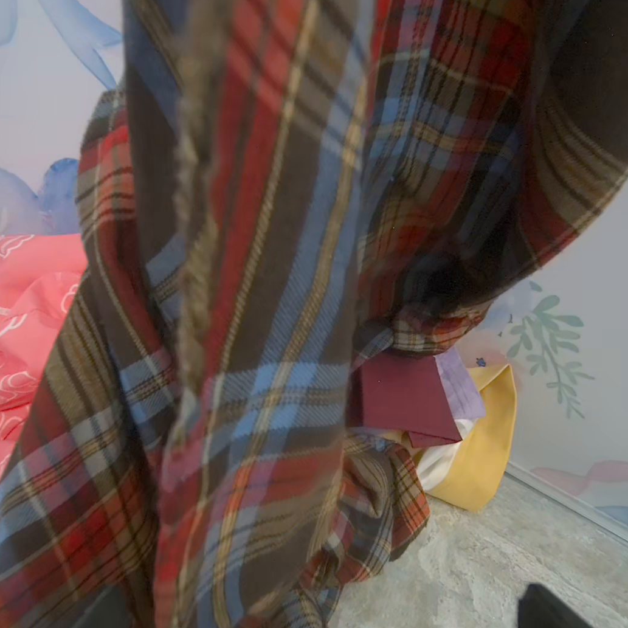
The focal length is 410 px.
Q1. Estimate the distance between the fingertips and the cloth at pixel [7, 318]. [millimetres] Format: JSON
A1. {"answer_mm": 314}

